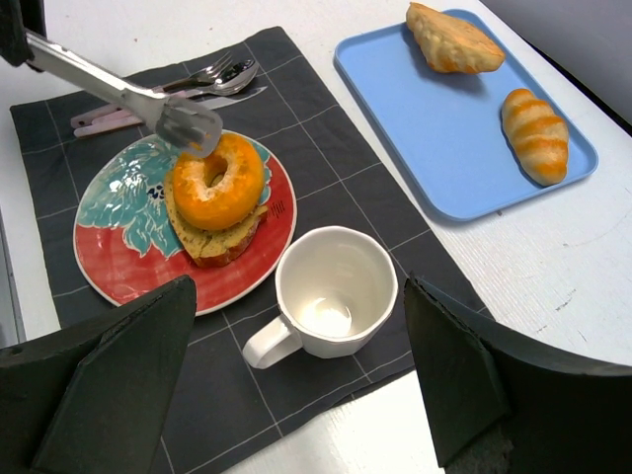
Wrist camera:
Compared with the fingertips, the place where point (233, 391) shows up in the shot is lower.
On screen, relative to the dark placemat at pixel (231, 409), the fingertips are higher.
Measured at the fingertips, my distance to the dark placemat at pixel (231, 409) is 22.2cm.
